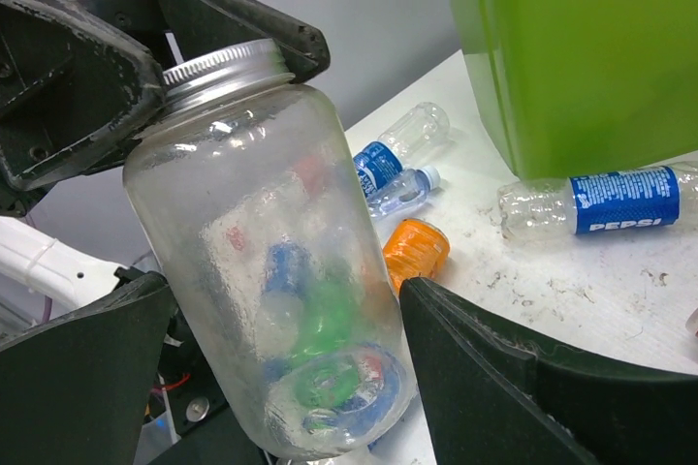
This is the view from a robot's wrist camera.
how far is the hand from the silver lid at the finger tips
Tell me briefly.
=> 7.4 cm in a straight line.
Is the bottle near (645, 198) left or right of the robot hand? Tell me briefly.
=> Right, that's it.
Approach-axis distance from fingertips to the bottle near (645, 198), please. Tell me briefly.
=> Around 17.8 cm to go.
